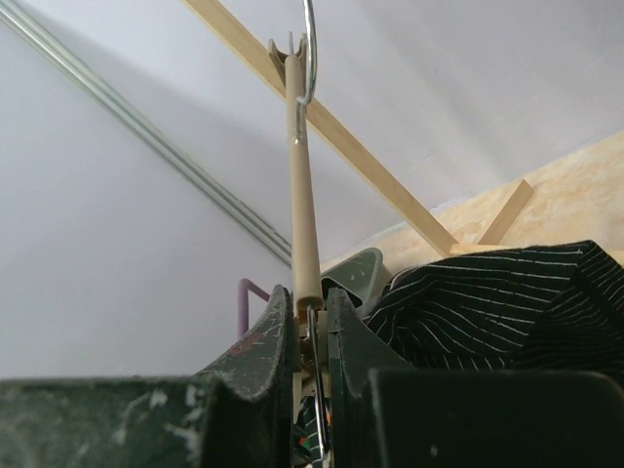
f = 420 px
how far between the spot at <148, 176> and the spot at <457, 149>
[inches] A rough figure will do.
~25 inches

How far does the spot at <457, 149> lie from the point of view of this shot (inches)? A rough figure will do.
~24 inches

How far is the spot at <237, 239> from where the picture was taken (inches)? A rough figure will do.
~38 inches

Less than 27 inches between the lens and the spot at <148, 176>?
no

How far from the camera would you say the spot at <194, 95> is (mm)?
~794 millimeters

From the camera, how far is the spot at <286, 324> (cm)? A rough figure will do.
~10 centimeters

